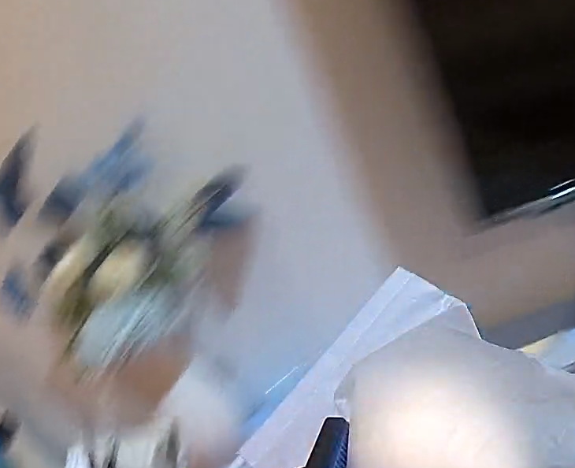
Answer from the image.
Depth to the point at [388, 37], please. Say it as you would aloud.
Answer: Forty-two centimetres.
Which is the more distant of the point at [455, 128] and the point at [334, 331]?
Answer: The point at [334, 331].
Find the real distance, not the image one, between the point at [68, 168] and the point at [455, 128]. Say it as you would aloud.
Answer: Forty-one centimetres.
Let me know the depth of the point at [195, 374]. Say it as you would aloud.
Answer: Forty-seven centimetres.
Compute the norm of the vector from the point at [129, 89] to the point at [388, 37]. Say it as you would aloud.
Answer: Twenty-six centimetres.
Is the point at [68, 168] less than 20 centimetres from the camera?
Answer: No.
